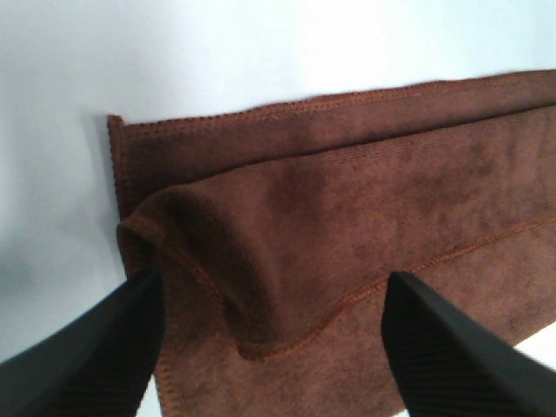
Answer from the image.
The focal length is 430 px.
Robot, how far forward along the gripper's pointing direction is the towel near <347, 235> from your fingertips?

0.067m

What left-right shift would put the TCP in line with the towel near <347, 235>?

right 0.032m

